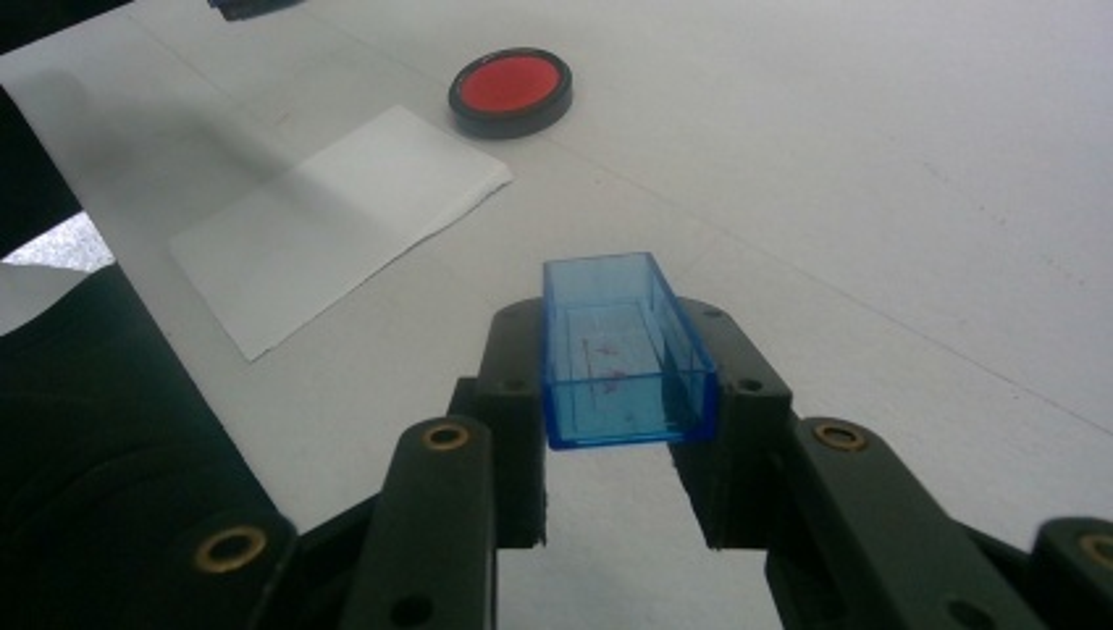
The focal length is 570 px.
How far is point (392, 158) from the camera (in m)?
0.307
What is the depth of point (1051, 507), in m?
0.164
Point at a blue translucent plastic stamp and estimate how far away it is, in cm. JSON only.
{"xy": [631, 387], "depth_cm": 8.0}
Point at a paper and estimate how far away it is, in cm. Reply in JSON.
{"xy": [276, 255], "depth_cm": 27.5}
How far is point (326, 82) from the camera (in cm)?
36.6
